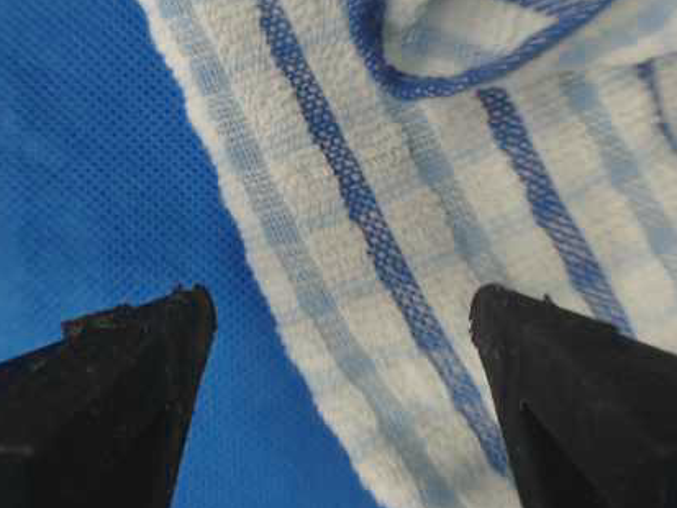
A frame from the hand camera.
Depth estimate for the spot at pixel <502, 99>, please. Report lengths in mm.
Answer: Depth: 176 mm.
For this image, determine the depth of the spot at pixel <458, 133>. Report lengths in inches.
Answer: That's 7.0 in.
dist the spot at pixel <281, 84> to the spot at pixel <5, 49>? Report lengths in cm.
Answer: Just about 4.5 cm.
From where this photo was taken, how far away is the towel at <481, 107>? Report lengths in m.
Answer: The towel at <481, 107> sits about 0.176 m away.
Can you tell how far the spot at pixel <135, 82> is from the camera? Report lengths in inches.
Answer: That's 7.0 in.
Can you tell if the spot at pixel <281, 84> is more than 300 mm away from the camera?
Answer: No.
